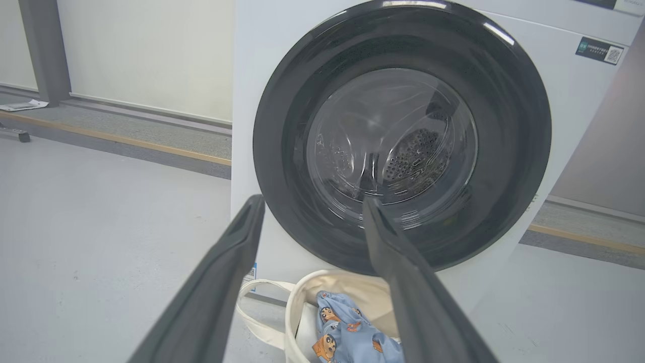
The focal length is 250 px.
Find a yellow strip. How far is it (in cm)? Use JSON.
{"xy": [102, 134], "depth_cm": 127.5}
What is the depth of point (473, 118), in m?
0.39
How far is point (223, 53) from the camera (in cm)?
125.7
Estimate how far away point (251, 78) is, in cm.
43.5
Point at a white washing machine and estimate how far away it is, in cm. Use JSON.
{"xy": [415, 102], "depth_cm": 41.8}
